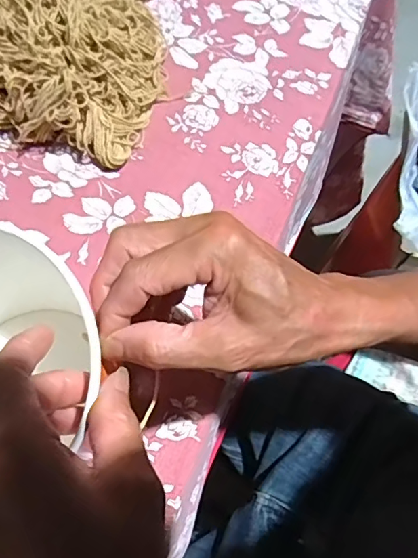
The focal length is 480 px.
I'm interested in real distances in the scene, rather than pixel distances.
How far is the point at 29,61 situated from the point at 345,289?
33.8cm

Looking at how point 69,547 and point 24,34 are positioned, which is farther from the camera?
point 24,34

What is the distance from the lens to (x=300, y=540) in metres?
0.497

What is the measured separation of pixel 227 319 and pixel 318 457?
1.197 ft

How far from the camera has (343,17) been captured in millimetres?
521

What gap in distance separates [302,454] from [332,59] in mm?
422

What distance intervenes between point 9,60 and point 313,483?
0.516 metres

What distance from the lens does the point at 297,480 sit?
0.528m

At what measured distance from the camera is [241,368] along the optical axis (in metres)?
0.239

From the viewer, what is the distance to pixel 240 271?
23.4cm

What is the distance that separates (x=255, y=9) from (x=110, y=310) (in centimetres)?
42.9

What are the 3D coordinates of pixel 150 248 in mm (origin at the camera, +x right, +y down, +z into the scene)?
(-31, -15, 258)

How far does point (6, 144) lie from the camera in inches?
18.33

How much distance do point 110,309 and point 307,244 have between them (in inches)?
43.19

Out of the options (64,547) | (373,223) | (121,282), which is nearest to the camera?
(64,547)

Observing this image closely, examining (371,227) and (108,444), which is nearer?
(108,444)

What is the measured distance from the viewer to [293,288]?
24.4 cm

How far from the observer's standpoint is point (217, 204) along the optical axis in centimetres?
43.6

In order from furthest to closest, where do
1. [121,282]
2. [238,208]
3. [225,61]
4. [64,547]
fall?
[225,61] → [238,208] → [121,282] → [64,547]

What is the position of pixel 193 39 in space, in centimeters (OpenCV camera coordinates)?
(-1.6, -24.5, 51.4)

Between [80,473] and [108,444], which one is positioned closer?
[80,473]

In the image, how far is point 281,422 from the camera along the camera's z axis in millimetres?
563

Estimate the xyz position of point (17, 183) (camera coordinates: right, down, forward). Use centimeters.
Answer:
(-17.6, -8.6, 44.9)
